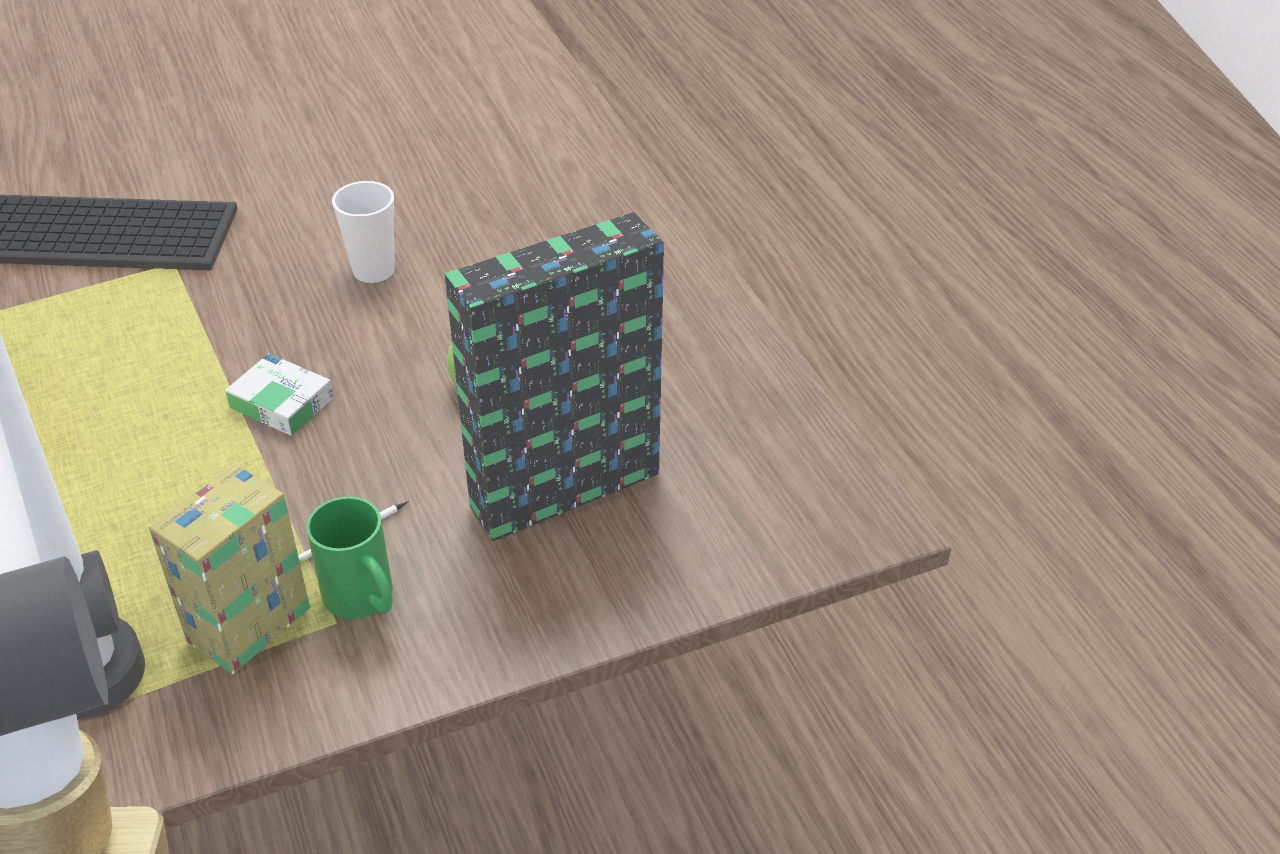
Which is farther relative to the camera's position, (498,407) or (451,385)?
(451,385)

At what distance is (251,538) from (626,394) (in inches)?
15.17

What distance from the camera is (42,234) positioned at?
181.9 cm

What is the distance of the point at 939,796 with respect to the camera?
7.000 ft

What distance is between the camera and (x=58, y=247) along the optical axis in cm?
179.9

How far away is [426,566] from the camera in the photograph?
1.45 metres

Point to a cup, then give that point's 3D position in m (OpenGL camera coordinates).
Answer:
[367,228], at (-0.320, 0.233, -1.714)

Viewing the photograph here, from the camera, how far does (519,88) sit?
2.11 metres

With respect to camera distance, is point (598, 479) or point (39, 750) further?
point (598, 479)

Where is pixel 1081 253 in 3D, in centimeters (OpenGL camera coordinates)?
(93.8, 36.9, -309.8)

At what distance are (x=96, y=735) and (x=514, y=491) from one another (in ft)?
1.45

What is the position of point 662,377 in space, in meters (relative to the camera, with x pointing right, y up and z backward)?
(0.026, 0.056, -1.656)

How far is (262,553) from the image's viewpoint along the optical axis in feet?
4.30

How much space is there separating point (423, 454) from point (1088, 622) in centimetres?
128.9

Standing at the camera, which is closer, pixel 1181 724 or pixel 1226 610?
pixel 1181 724

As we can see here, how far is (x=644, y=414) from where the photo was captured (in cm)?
147.0

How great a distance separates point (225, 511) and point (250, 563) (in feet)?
0.18

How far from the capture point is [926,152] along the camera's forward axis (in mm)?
3378
